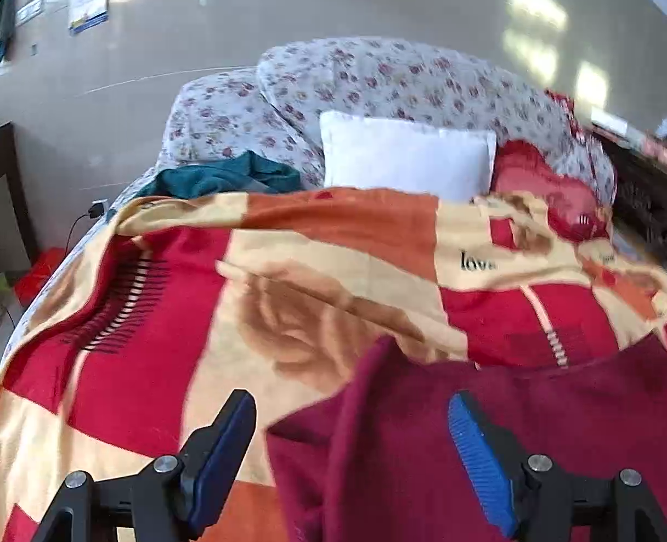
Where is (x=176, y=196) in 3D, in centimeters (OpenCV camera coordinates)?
(-28.7, -14.2, 56.3)

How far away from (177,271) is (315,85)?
568mm

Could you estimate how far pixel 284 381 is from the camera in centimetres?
23.8

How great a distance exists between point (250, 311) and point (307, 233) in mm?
131

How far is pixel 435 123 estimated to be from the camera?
0.725 m

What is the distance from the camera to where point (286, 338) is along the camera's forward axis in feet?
0.919

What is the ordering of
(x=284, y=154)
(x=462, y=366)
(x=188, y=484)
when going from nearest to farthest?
(x=188, y=484) < (x=462, y=366) < (x=284, y=154)

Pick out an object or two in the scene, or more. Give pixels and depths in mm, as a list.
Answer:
- teal cloth [224, 178]: 592 mm
- white pillow [410, 161]: 660 mm
- maroon garment [547, 430]: 211 mm
- red cloth [547, 183]: 722 mm

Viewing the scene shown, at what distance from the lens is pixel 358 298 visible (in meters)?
0.319

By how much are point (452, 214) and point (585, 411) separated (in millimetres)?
310

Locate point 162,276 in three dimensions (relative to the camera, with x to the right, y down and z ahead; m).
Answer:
(-0.195, 0.002, 0.349)

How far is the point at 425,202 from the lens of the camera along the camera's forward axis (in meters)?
0.471

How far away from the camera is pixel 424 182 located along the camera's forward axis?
0.657 meters

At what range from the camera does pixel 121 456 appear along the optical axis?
7.34 inches

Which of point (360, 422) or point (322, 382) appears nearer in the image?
point (360, 422)

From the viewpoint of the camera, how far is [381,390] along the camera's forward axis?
213 millimetres

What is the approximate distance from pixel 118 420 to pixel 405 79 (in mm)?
820
